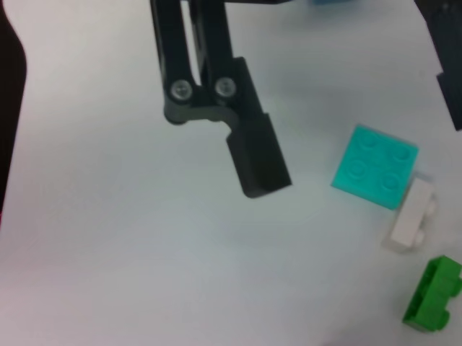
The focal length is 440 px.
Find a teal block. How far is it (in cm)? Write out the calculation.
Location: (374, 171)
Edge pixels: (344, 154), (408, 180)
Size in pixels = √((408 − 344)² + (180 − 154)²) = 69 px
Real size ≈ 3.1 cm
Distance = focal length × real size / size in pixels = 440 × 3.1 / 69 = 19.8 cm
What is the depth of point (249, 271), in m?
0.202
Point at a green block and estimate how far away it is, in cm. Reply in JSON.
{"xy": [440, 285], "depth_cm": 18.5}
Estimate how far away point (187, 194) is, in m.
0.216
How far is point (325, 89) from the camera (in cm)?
23.2
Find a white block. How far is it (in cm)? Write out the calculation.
Location: (406, 236)
Edge pixels: (399, 252), (430, 184)
Size in pixels = √((430 − 399)² + (252 − 184)²) = 75 px
Real size ≈ 3.4 cm
Distance = focal length × real size / size in pixels = 440 × 3.4 / 75 = 19.9 cm
